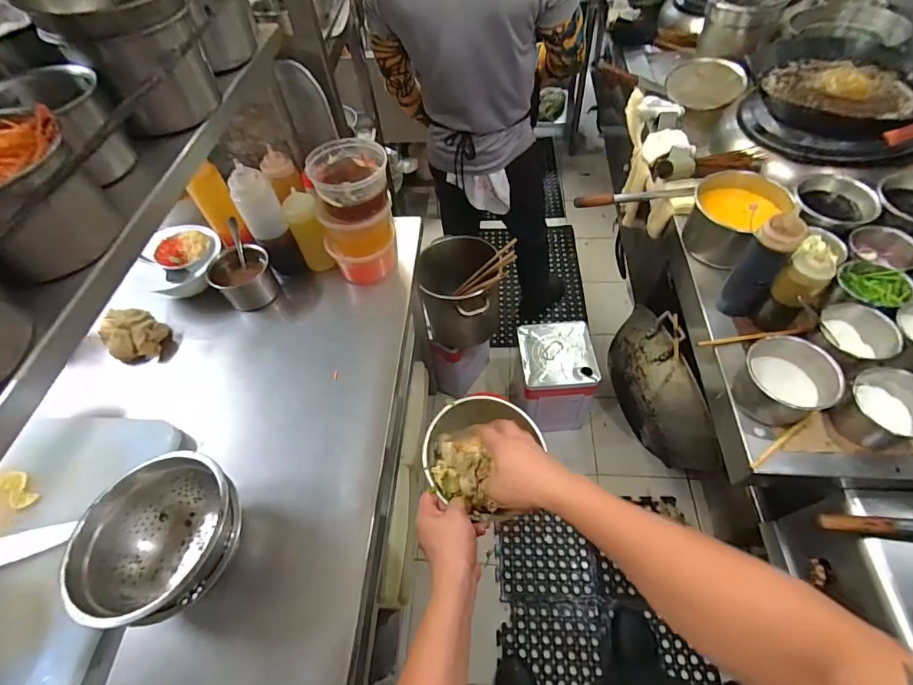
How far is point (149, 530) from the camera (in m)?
0.540
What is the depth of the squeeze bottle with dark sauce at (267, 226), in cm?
88.4
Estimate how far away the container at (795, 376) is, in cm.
73.7
